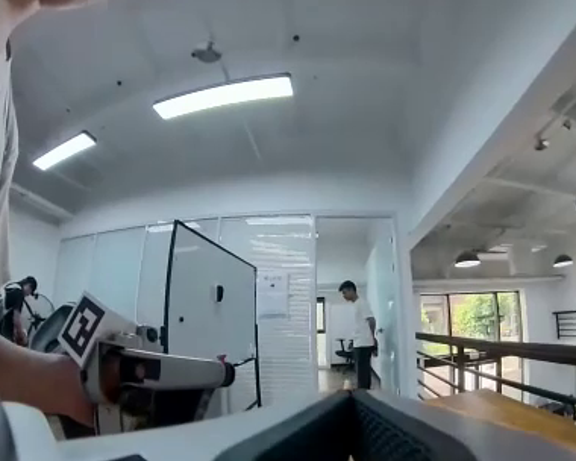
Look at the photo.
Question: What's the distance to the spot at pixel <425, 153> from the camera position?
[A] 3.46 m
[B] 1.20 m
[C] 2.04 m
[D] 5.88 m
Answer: [C] 2.04 m

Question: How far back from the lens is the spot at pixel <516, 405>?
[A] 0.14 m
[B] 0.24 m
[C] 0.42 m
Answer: [C] 0.42 m

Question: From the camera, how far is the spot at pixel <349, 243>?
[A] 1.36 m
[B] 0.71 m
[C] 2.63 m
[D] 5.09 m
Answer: [C] 2.63 m

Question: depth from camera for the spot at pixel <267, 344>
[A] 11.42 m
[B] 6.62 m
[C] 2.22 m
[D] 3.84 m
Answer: [C] 2.22 m

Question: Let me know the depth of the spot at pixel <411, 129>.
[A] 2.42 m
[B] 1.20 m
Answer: [A] 2.42 m

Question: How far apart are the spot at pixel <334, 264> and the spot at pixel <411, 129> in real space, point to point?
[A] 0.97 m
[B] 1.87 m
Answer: [B] 1.87 m

